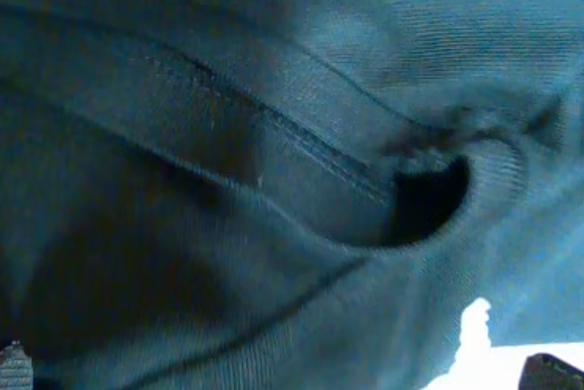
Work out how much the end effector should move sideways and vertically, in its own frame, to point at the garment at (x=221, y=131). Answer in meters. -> Move 0.015 meters to the left and 0.024 meters up.
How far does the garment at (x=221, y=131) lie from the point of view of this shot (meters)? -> It's about 0.142 meters away.
